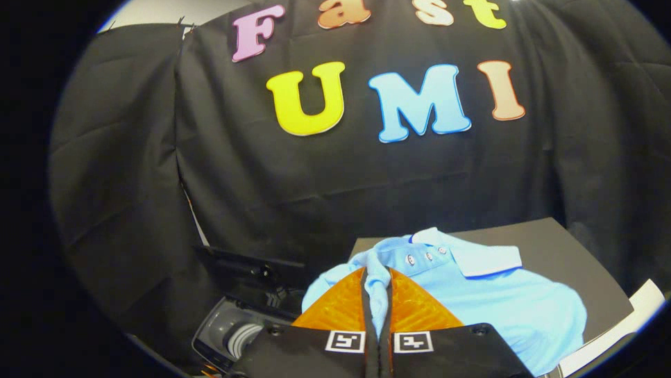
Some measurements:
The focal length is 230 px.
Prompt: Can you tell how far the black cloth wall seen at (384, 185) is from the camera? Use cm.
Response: 85.9cm

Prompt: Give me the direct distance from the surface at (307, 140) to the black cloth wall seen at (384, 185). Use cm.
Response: 36.9cm

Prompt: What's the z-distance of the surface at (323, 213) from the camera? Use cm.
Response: 93.5cm

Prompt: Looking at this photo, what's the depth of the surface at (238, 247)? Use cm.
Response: 95.1cm

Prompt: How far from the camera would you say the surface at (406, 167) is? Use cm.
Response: 82.2cm

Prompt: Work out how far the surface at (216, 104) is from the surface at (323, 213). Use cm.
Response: 71.5cm

